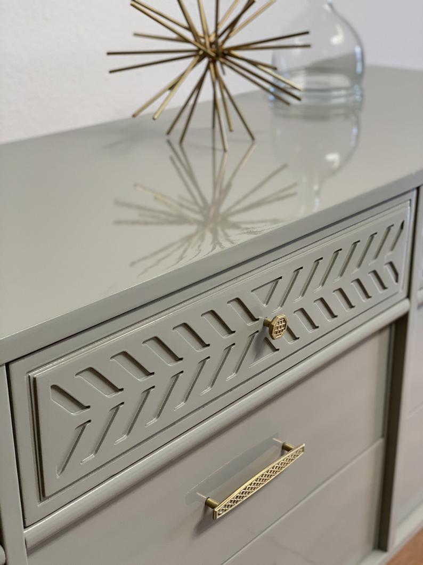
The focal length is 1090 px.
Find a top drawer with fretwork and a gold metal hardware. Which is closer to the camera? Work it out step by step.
Top drawer with fretwork: at (197, 357), depth: about 113.6 cm
Gold metal hardware: at (255, 481), depth: about 126.2 cm
Compare the depths: 113.6 < 126.2
Closer to the camera: top drawer with fretwork
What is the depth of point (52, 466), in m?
1.028
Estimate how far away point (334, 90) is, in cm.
167.2
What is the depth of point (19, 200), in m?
1.255
